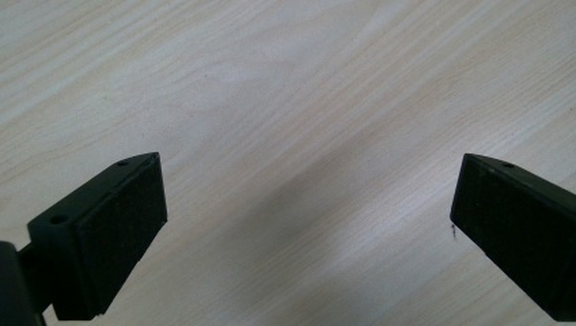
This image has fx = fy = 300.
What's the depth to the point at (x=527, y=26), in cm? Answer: Roughly 15.9 cm from the viewpoint.
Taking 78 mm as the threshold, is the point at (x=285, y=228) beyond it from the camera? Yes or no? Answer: Yes.
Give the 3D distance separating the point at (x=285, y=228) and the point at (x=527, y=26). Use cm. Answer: Around 17.0 cm.
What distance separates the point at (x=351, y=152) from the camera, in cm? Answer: It's about 15.2 cm away.
